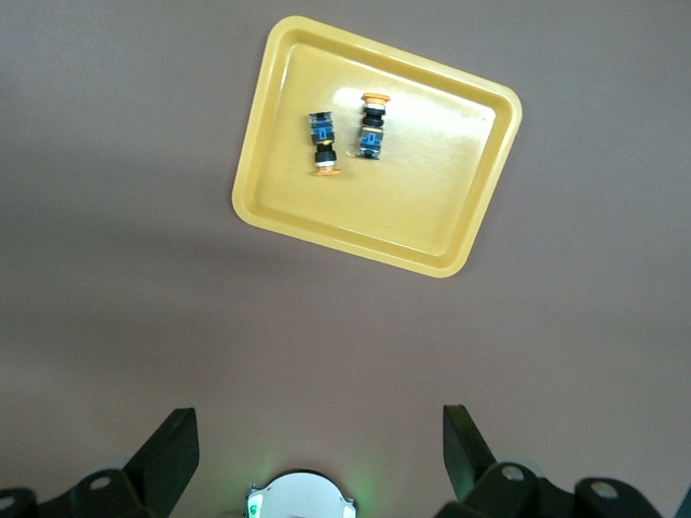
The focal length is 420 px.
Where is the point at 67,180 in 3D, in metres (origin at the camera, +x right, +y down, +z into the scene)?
(-0.386, -0.110, 0.569)

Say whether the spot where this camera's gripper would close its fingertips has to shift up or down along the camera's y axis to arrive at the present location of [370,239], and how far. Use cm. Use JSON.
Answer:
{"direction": "up", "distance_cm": 9.1}

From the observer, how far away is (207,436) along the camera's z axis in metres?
0.69

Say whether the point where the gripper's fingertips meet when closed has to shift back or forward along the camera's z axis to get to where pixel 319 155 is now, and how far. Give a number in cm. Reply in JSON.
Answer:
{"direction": "forward", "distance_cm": 37.2}

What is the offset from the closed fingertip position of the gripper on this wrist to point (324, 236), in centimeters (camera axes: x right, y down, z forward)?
(-2.1, -9.2, 40.7)

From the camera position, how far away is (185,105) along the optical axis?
0.55 meters

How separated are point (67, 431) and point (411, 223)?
649mm

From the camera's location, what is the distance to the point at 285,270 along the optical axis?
0.61m

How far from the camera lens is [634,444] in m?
0.70

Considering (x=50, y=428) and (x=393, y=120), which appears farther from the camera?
(x=50, y=428)

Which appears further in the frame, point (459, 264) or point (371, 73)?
point (459, 264)

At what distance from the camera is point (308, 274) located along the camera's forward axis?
61.1 centimetres

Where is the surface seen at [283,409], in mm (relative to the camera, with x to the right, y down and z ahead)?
(-104, 240, 672)

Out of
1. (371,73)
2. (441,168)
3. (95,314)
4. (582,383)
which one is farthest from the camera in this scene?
(582,383)

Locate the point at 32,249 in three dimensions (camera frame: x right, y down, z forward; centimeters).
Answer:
(-45.3, -1.6, 59.5)

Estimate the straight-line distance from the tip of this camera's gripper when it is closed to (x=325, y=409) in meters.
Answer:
0.54

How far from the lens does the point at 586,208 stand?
1.934 ft

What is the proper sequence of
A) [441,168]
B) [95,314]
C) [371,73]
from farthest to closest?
1. [95,314]
2. [441,168]
3. [371,73]

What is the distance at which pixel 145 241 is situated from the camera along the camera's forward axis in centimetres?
59.4

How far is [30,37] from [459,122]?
555 millimetres

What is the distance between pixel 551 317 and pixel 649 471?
14.11 inches

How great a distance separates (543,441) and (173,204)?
2.293 ft

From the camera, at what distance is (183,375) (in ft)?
2.14

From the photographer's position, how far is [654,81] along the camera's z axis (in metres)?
0.54

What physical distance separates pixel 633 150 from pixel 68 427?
956mm

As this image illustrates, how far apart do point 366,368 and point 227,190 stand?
0.34m

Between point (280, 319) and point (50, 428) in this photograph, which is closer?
point (280, 319)
